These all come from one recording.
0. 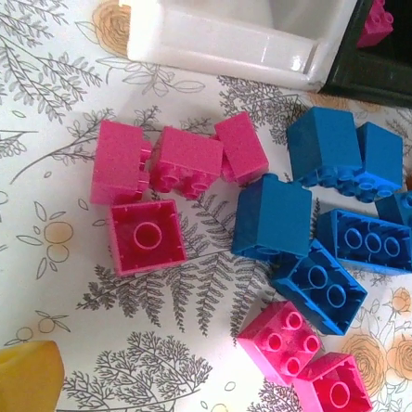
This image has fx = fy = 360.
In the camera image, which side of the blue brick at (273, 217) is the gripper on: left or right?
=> left
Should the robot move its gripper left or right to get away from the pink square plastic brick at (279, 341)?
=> left
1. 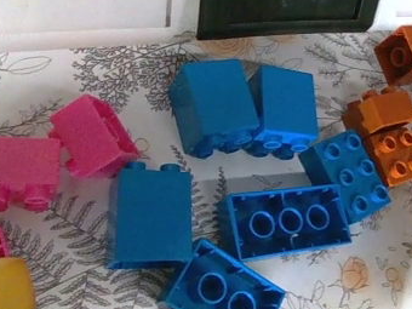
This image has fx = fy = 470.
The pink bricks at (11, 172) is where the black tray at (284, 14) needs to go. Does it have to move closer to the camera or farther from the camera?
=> closer
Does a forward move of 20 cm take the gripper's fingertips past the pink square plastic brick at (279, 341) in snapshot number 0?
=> yes
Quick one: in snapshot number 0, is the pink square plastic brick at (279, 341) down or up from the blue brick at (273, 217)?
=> down
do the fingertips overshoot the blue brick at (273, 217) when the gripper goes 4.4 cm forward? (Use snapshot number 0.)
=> no
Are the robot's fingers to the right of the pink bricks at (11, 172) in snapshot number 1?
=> yes
